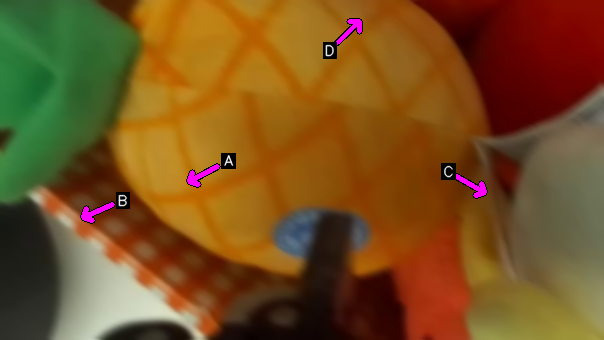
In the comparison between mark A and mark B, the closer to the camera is mark A.
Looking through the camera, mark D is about 17.7 cm away.
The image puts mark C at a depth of 18.9 cm.
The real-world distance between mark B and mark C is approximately 10.9 cm.
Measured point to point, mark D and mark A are 5.5 cm apart.
